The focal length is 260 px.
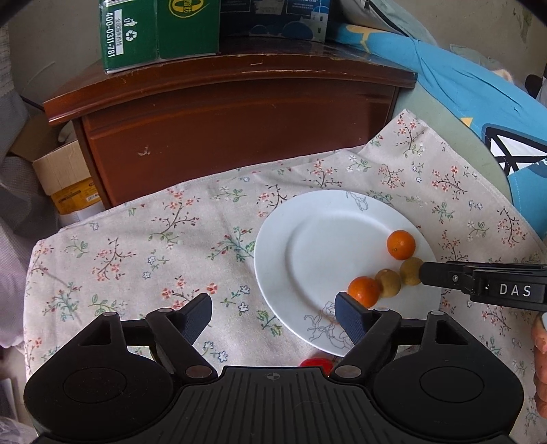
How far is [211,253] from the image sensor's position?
0.252 meters

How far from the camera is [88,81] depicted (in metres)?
0.165

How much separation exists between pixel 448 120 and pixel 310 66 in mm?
221

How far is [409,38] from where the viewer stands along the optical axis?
0.953ft

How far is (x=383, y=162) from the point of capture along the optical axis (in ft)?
1.264

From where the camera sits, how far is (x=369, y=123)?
1.178 ft

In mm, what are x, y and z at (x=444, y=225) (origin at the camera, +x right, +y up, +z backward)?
(247, 15, -311)

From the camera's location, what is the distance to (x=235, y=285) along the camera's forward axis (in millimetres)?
231

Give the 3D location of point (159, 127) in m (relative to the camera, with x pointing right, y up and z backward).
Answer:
(-0.123, 0.117, -0.238)

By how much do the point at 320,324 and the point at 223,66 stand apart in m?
0.254

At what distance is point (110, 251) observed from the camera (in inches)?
9.60

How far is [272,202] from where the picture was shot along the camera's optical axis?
302mm

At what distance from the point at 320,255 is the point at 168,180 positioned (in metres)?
0.204

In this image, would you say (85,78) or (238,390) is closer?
(238,390)

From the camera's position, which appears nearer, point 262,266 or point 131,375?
point 131,375

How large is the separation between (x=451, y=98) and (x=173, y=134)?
37.5 centimetres

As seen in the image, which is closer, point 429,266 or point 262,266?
point 429,266
